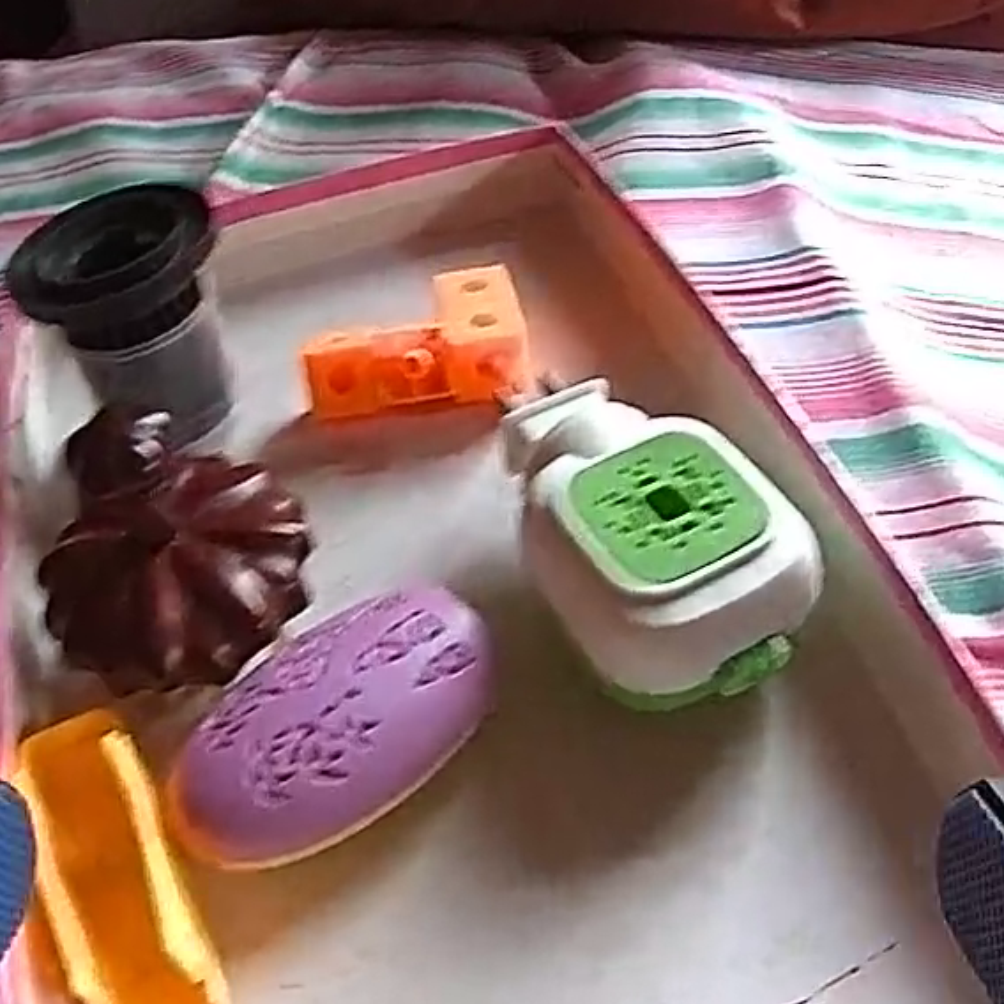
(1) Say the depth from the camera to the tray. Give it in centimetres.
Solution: Around 18.9cm.
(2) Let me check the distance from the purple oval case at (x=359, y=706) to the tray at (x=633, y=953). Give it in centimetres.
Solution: Around 7.1cm.
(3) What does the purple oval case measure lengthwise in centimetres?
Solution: Around 7.2cm.
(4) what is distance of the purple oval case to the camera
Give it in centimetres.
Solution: Around 20.2cm.
